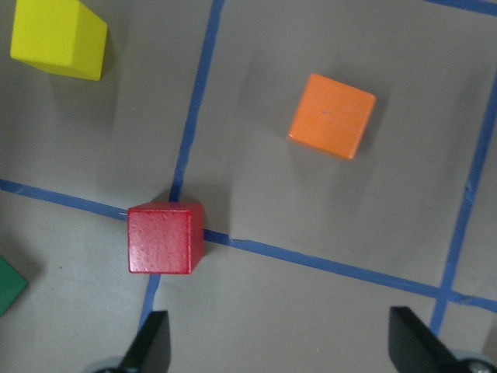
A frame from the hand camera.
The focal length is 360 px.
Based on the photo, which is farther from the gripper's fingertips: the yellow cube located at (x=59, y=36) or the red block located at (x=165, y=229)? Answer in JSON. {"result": "yellow cube"}
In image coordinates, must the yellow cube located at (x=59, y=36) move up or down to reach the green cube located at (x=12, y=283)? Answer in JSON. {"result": "down"}
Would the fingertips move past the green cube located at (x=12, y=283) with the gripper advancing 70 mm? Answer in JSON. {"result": false}
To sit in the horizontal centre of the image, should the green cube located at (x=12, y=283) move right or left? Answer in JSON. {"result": "right"}
